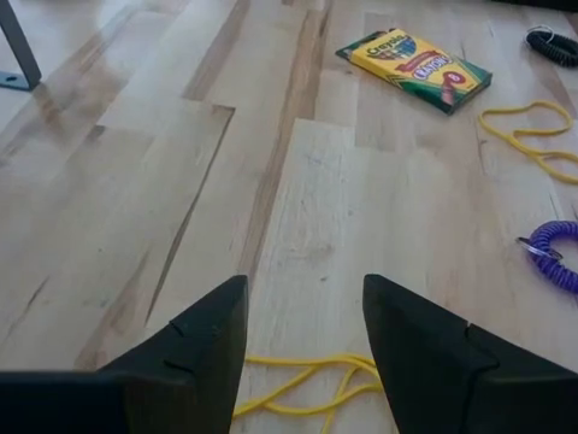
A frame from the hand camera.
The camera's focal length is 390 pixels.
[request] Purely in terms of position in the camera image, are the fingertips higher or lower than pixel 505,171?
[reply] lower
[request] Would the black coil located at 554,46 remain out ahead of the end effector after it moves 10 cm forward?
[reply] yes
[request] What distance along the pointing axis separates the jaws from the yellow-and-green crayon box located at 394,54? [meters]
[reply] approximately 0.269 m
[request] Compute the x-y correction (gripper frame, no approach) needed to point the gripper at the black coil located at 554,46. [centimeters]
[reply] right by 26.2 cm / up by 8.7 cm
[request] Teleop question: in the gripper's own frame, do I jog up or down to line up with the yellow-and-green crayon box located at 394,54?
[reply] up
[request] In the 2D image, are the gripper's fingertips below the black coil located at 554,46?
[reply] yes
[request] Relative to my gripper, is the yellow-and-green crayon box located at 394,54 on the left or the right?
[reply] right
